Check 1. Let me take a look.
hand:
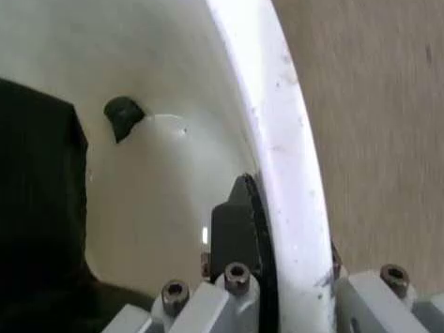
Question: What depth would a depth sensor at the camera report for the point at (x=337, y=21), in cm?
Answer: 42 cm

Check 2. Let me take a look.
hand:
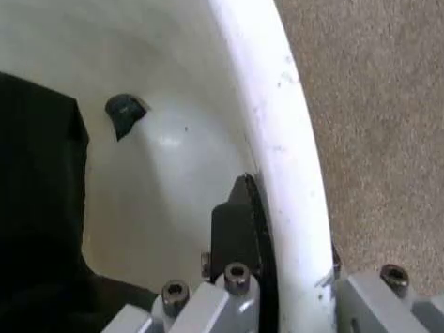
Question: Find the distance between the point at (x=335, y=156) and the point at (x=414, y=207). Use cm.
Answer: 8 cm

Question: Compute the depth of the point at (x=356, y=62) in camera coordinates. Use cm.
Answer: 30 cm

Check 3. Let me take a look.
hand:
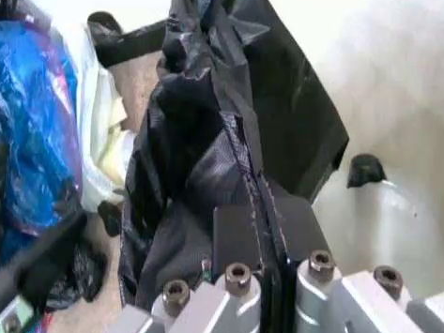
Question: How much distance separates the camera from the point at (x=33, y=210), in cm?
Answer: 53 cm

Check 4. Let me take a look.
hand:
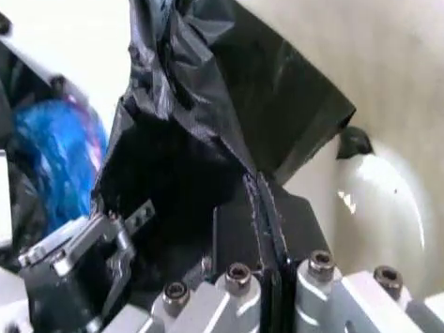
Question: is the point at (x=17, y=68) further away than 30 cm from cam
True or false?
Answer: True

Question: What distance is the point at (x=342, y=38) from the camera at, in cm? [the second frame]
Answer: 30 cm

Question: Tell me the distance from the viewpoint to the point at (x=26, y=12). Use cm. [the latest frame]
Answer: 58 cm

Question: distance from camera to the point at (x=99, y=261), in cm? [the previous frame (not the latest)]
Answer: 55 cm

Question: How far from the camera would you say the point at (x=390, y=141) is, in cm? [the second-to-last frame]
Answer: 37 cm

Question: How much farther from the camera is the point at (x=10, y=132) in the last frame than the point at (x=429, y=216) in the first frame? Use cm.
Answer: 23 cm

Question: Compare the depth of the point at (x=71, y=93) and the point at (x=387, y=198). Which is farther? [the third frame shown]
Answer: The point at (x=71, y=93)

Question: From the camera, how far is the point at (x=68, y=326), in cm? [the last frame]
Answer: 18 cm

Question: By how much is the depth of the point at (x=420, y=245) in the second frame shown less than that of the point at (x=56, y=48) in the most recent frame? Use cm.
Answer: 37 cm

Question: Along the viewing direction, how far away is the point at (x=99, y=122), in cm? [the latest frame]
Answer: 68 cm

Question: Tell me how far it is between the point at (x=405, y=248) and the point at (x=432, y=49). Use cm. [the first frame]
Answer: 19 cm

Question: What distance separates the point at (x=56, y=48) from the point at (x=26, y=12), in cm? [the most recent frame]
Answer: 7 cm

